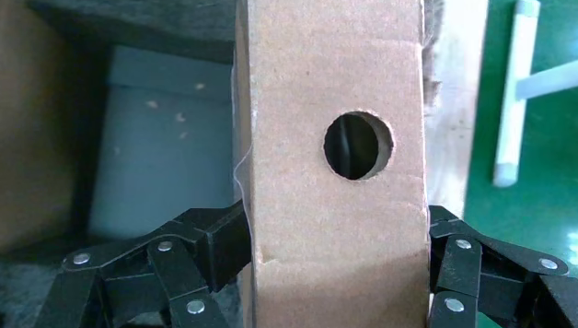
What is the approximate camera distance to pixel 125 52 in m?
0.421

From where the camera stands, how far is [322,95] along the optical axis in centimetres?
11.0

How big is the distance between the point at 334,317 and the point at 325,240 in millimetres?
22

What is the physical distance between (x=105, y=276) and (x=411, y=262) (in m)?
0.082

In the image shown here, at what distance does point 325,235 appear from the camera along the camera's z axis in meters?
0.110

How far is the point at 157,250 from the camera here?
10.8cm

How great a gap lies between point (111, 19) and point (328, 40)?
1.026ft

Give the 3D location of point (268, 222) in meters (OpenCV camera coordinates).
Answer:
(-0.006, 0.016, 0.108)

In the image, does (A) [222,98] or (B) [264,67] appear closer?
(B) [264,67]

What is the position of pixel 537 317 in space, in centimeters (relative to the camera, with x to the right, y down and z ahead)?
(6.2, 3.8, 9.7)

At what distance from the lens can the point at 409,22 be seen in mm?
112

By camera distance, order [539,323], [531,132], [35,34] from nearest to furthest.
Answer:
[539,323]
[35,34]
[531,132]

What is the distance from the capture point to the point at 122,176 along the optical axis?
0.441 meters

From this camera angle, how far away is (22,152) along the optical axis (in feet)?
1.212

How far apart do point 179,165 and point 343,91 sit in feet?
1.195

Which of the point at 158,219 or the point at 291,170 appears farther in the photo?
the point at 158,219

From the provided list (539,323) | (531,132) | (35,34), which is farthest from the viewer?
(531,132)

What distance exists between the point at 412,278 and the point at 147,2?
0.336m

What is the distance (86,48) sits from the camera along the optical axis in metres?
0.425

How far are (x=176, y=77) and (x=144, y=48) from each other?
0.042 meters

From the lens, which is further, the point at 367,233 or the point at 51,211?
the point at 51,211

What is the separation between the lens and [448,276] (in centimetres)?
9.8

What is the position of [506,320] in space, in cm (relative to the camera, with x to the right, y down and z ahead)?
(6.0, 4.3, 10.8)
